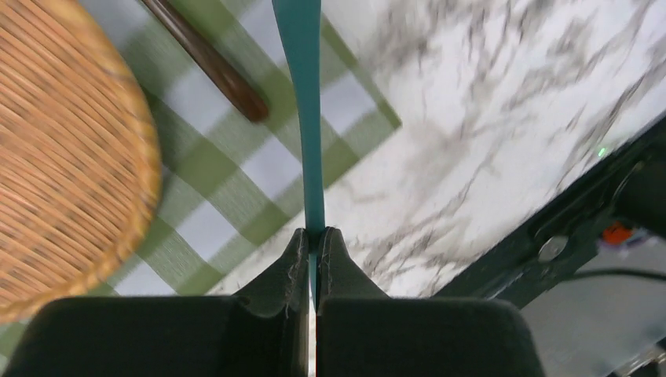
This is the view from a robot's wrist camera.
Between the point at <430, 88> and the point at <481, 262>, the more distant from the lens is the point at <481, 262>.
The depth of the point at <577, 162> is 10.7 in.
Measured from the camera, the farther of the point at <24, 195> and the point at <381, 283> is the point at <381, 283>.
In the real scene, the point at <493, 93> and the point at <481, 262> are separated by 6.1 in, point to point.
From the viewpoint of this photo, the point at <558, 52> is 8.3 in away.
The actual distance between the point at <430, 88> and the point at <558, 52> is close to 3.5 in.
